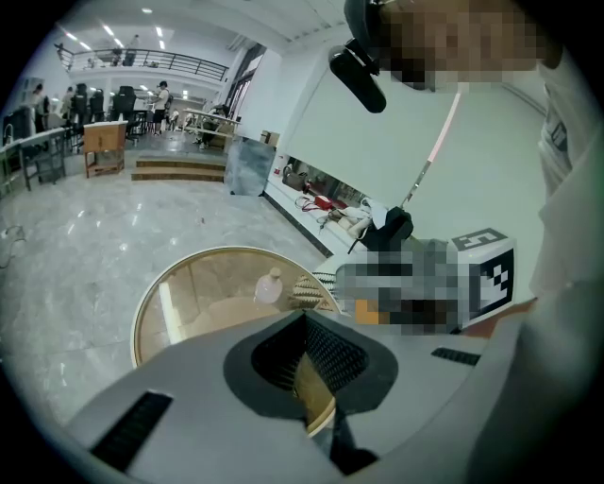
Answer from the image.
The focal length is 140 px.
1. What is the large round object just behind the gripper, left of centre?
It is a round table with a shiny top and a gold-coloured rim.
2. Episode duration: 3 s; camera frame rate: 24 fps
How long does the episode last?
The episode lasts 3 seconds.
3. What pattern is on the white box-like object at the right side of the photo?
Black and white square marker pattern
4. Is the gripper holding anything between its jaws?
No, the gripper doesn't appear to be holding anything.
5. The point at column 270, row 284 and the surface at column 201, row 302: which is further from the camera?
the surface at column 201, row 302
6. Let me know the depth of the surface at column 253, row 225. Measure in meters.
about 1.46 m
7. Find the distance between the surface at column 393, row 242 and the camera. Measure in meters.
about 0.97 m
